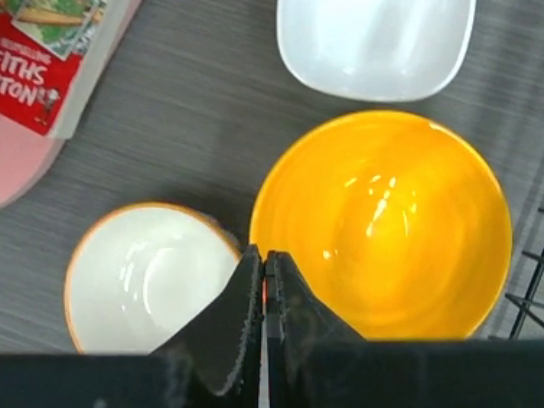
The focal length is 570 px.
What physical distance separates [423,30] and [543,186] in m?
0.120

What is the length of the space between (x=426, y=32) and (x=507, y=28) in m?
0.056

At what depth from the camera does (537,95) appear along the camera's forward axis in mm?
335

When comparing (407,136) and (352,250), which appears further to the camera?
(352,250)

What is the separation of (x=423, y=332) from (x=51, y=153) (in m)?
0.238

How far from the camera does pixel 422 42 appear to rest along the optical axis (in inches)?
12.61

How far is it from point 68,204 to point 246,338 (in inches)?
12.32

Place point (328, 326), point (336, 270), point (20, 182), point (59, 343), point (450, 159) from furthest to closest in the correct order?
1. point (59, 343)
2. point (20, 182)
3. point (336, 270)
4. point (450, 159)
5. point (328, 326)

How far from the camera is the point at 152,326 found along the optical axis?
35.2 centimetres

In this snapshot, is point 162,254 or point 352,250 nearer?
point 352,250

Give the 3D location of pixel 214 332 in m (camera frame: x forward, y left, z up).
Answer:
(0.091, 0.009, -0.020)

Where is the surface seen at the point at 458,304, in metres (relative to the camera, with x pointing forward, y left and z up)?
(0.287, -0.095, -0.051)

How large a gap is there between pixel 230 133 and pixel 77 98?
9.3cm

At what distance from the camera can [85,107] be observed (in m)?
0.364

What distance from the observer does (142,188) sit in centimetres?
36.6

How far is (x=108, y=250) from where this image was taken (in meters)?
0.330

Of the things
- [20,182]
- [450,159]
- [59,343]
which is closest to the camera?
[450,159]

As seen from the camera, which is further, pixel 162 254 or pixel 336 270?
pixel 162 254

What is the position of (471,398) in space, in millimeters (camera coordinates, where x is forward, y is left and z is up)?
(33, -12, -11)

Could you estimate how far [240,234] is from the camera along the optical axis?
0.362m

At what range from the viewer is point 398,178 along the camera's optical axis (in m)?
0.303

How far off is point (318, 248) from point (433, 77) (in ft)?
0.366

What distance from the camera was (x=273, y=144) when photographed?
35.5 cm
